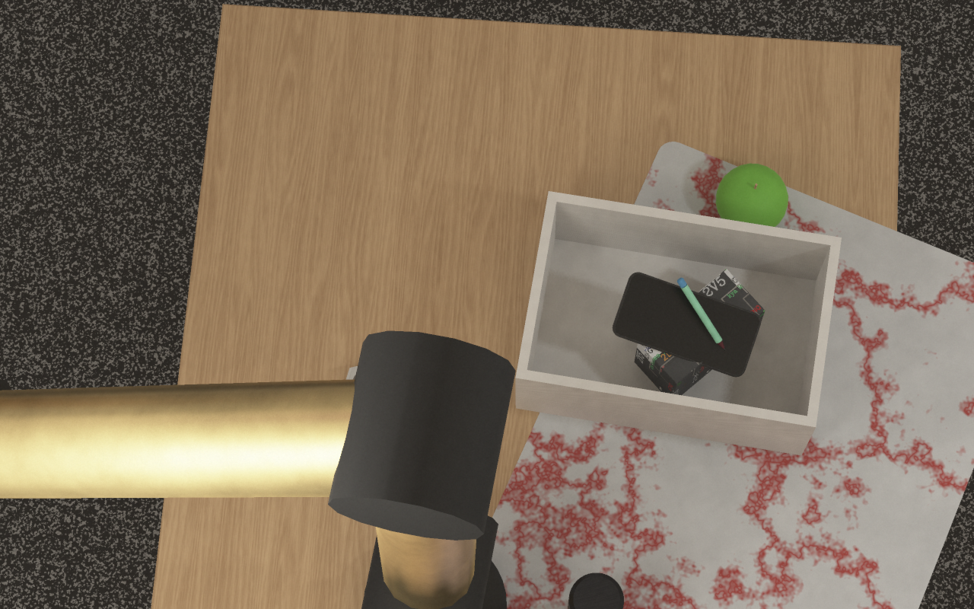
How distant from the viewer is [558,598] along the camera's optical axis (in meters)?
2.285

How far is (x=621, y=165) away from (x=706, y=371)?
0.825ft

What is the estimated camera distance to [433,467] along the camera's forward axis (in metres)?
1.512

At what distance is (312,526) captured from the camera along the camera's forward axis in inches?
91.03

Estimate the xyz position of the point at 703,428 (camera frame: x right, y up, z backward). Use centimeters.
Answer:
(22.1, -12.7, -229.2)

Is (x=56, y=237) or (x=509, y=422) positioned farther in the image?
(x=56, y=237)

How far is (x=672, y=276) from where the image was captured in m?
2.382

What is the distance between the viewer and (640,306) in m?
2.272

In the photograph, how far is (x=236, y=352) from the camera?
7.770 feet

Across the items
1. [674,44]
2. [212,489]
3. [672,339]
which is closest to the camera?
[212,489]

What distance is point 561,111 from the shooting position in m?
2.444

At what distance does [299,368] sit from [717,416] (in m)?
0.447

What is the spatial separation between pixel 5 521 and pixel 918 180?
1349mm

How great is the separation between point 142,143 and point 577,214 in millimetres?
1074

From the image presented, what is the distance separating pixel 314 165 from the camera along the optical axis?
2429mm

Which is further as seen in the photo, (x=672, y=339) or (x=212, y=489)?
(x=672, y=339)

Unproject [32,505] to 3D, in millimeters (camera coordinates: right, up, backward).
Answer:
(-617, -272, -3048)
